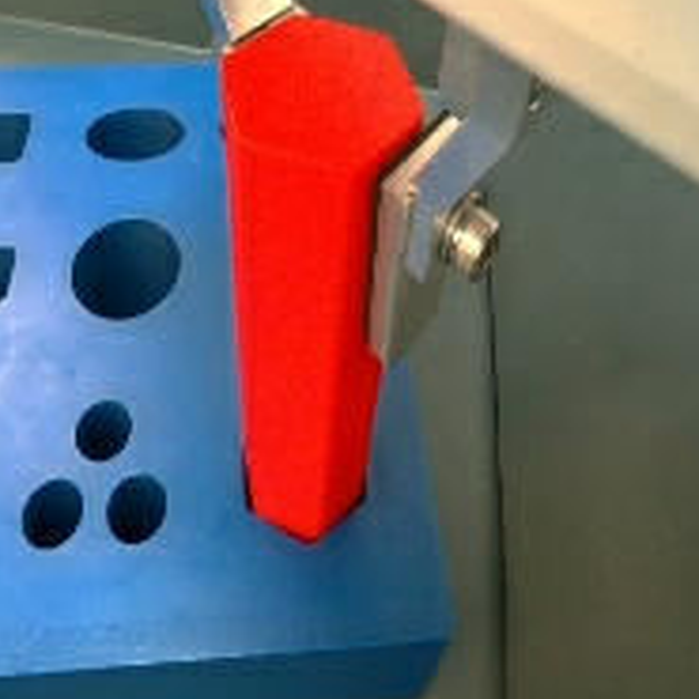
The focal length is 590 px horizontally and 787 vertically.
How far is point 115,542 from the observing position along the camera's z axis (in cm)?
18.0

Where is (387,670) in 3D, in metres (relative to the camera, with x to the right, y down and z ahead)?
(0.012, 0.078, 0.189)

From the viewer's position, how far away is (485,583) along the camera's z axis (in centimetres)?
24.2

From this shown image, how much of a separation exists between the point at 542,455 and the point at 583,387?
2.7 cm

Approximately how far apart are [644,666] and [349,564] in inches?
3.74

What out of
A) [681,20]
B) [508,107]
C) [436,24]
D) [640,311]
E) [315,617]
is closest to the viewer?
[681,20]

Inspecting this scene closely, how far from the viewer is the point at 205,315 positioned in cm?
22.7

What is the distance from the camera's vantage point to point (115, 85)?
0.292 m

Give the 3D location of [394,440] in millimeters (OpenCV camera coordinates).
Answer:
(16, 24, 210)

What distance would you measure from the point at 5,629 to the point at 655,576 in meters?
0.203

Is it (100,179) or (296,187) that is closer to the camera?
(296,187)

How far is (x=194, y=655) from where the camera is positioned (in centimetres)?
16.6

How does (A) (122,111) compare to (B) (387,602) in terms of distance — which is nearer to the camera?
(B) (387,602)

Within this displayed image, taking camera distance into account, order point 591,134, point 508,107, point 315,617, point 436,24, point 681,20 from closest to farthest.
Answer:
point 681,20, point 508,107, point 315,617, point 591,134, point 436,24

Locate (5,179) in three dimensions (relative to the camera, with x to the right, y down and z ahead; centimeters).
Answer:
(-15.3, -5.7, 25.2)

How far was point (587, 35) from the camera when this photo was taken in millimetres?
73

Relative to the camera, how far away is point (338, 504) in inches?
7.09

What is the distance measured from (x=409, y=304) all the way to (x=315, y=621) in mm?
86

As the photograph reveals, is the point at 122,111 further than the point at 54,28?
No

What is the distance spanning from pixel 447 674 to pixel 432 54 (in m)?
0.291

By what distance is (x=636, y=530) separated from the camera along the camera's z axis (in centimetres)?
20.8

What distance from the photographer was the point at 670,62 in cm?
6.9

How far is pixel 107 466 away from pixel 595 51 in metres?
0.172
